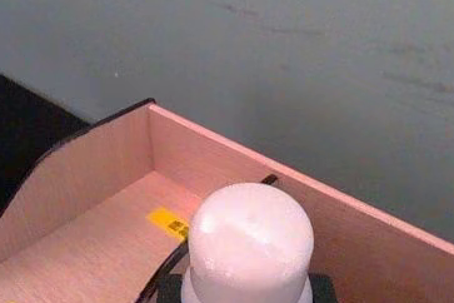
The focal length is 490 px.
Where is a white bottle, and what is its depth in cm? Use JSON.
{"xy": [245, 293], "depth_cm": 12.9}
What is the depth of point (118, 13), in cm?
46.0
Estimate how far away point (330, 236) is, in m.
0.26
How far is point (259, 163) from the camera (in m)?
0.28
